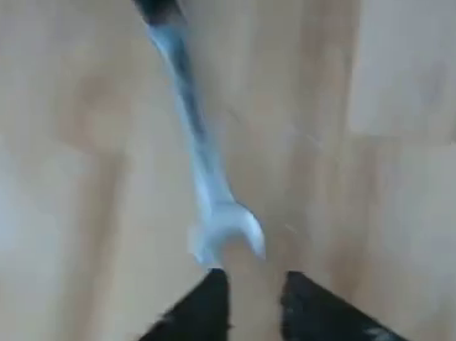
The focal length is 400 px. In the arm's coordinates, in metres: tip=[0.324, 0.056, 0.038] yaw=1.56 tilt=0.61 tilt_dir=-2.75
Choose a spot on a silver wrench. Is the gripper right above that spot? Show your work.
Silver wrench: pixel (229, 220)
Where the gripper would land: (278, 292)
Error right in the image ≈ -0.018 m
Error up in the image ≈ 0.029 m
Image right, in the arm's axes = (cos(yaw), sin(yaw)) = (cos(1.56), sin(1.56)) = (0.011, 1.000)
Image up, in the arm's axes = (-sin(yaw), cos(yaw)) = (-1.000, 0.011)
Move = error right × image right + error up × image up = -0.018 × (0.011, 1.000) + 0.029 × (-1.000, 0.011) = (-0.029, -0.018) m
New position = tip + move = (0.324, 0.056) + (-0.029, -0.018) = (0.295, 0.038) m
Length of the move = √((-0.029)² + (-0.018)²) = 0.034 m
Lined up (within 0.02 m)? 0.034 ≥ 0.02, so no
